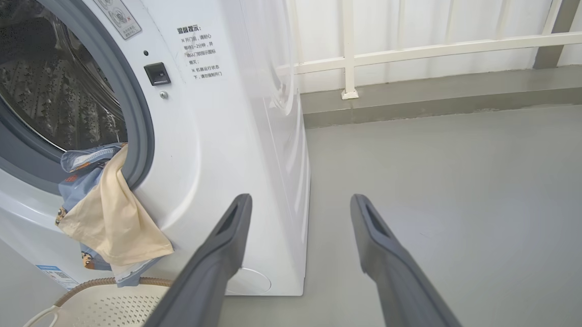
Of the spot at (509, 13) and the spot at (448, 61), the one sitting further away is the spot at (448, 61).
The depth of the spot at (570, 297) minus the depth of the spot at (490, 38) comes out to -489 mm.
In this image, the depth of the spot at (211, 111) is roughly 260 mm.
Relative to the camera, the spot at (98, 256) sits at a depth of 385 mm.
